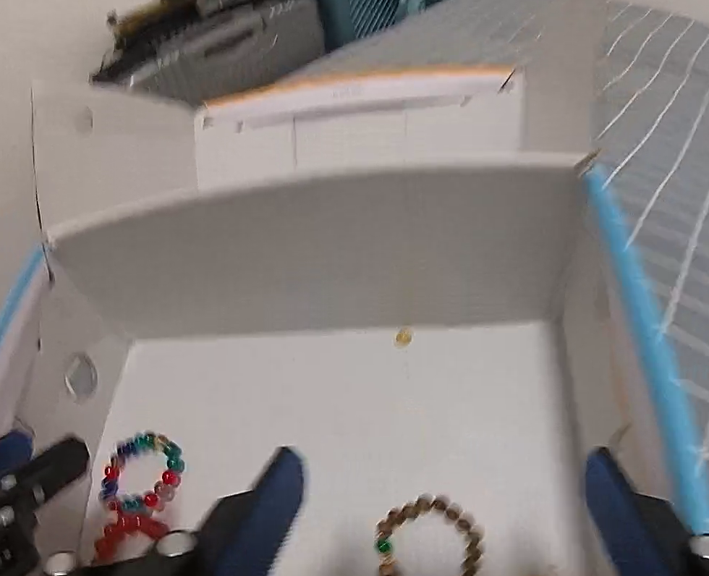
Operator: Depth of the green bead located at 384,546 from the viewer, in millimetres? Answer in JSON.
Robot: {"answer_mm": 193}
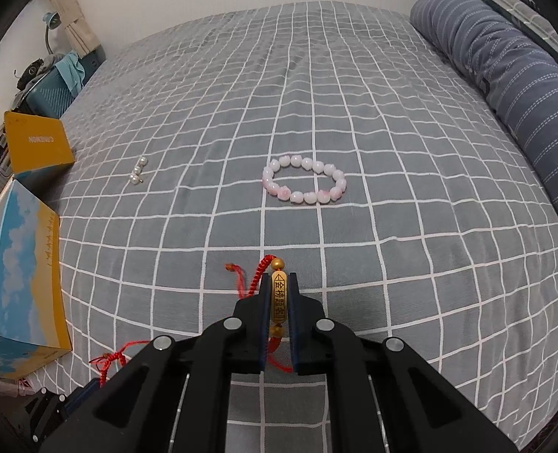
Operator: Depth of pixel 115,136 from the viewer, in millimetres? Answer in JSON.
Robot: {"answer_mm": 327}
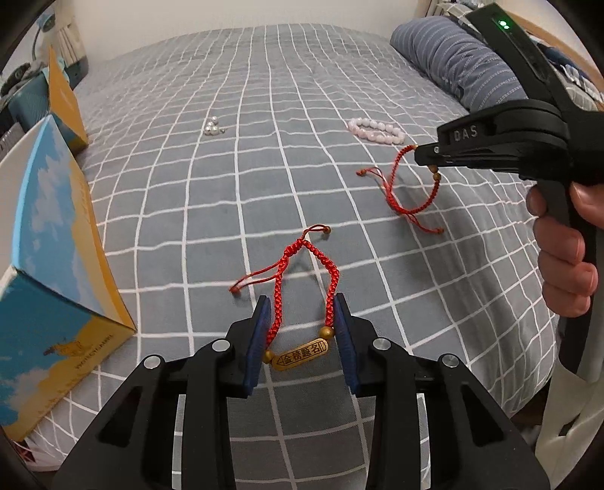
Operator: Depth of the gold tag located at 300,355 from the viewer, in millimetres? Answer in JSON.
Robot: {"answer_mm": 109}
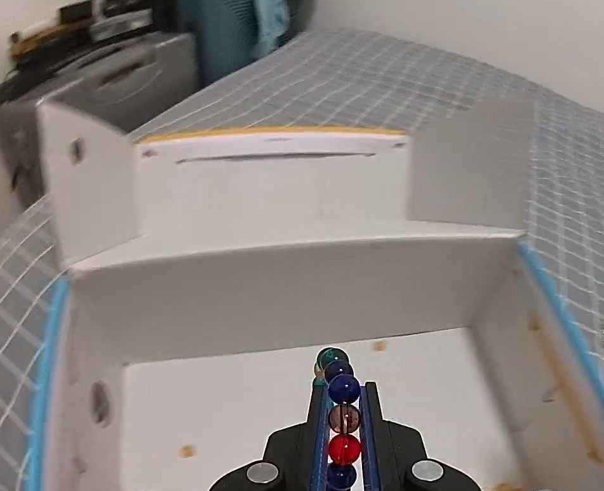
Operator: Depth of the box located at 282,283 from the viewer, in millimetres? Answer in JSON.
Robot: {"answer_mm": 269}
